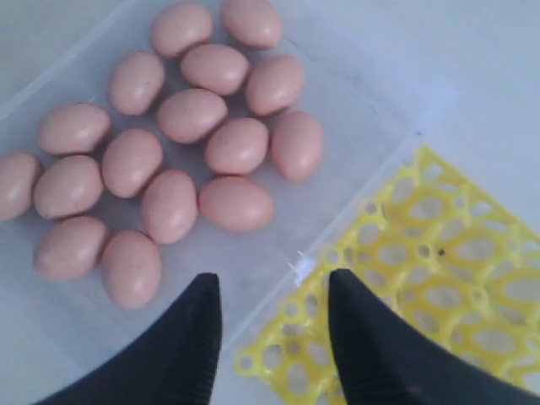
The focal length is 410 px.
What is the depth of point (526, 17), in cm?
41.6
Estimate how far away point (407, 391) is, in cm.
6.2
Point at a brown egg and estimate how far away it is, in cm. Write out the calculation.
Location: (132, 261)
Opposite edges: (132, 230), (132, 309)
Size in pixels = 309 - 230 = 79 px
Actual size ≈ 5.7 cm
Depth = focal length · actual size / size in pixels = 410 · 5.7 / 79 = 29.6 cm
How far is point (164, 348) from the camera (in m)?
0.079
